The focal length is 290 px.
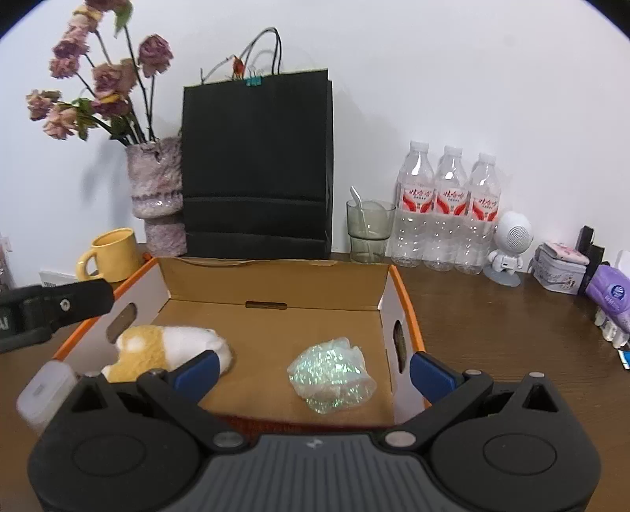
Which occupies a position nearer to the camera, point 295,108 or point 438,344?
point 438,344

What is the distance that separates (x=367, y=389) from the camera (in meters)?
0.223

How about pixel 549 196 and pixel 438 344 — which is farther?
pixel 549 196

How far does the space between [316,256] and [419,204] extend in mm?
193

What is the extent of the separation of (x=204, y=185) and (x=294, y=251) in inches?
7.48

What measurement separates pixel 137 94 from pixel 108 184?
0.272m

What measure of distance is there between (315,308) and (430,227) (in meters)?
0.250

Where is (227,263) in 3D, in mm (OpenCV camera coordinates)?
(-115, -27, 370)

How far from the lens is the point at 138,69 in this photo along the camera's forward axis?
0.303m

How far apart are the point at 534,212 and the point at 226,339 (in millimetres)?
602

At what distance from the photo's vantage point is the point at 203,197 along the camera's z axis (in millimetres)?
455

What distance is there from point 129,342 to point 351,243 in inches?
15.36

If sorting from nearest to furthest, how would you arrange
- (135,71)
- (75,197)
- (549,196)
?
(135,71) < (549,196) < (75,197)

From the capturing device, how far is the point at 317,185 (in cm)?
41.0

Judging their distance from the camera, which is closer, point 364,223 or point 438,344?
point 438,344

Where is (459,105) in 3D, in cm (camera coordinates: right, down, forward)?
(25.3, -31.6, 40.2)

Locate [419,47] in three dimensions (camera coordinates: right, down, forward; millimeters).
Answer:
(180, -413, 362)

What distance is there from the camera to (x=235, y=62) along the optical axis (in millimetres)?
372

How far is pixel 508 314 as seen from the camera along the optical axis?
38.5cm

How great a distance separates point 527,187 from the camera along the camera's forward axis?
1.443 feet

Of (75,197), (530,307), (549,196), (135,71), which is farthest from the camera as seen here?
(75,197)

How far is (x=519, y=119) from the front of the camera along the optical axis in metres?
0.381

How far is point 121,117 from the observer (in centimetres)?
37.0
